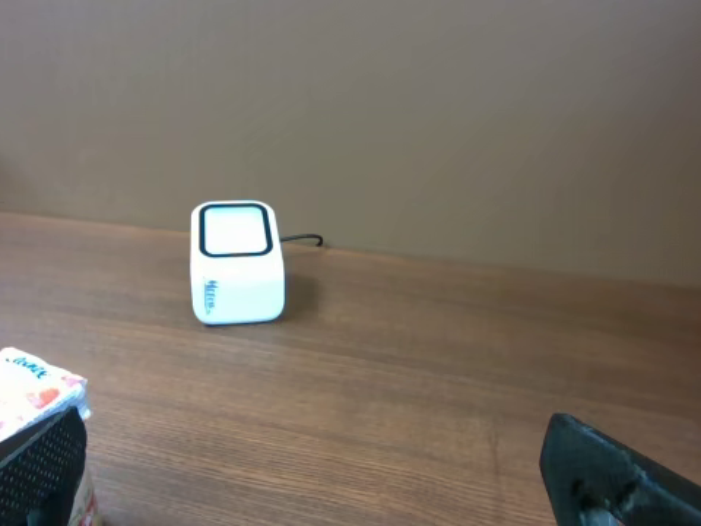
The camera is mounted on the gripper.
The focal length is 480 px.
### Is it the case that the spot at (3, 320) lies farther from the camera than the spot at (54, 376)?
yes

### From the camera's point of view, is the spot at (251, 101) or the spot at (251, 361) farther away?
the spot at (251, 101)

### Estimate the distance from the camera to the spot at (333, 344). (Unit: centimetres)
approximately 44.3cm

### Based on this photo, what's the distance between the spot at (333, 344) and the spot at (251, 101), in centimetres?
approximately 32.1cm

